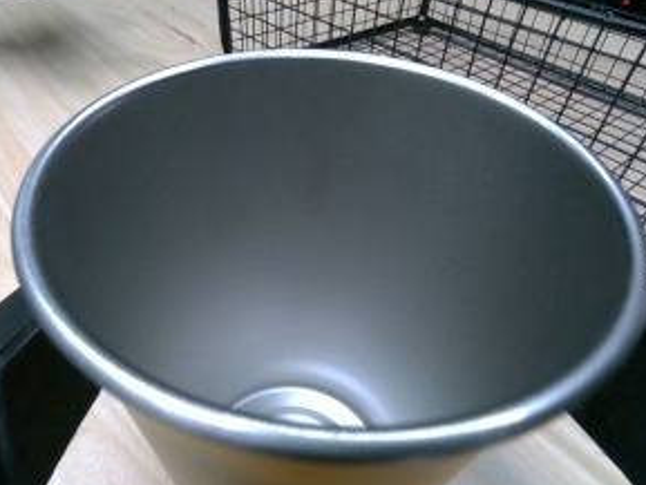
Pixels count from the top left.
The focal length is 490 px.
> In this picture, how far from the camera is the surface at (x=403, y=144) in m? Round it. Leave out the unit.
0.10
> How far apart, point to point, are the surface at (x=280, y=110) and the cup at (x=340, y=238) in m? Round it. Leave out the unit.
0.03
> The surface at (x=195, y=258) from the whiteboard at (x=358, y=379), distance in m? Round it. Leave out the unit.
Not in frame
